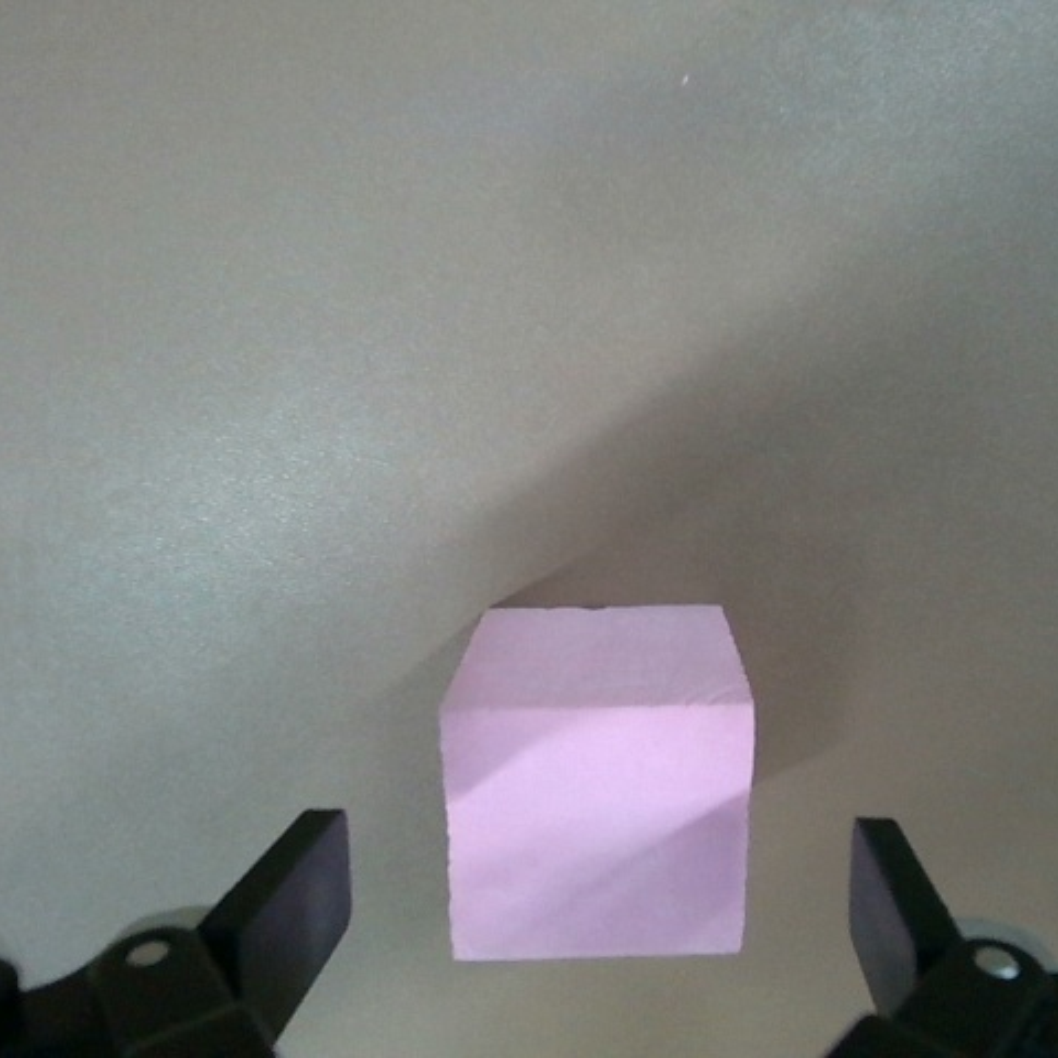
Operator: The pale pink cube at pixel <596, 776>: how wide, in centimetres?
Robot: About 6.2 centimetres
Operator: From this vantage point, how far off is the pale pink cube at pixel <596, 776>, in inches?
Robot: About 6.8 inches
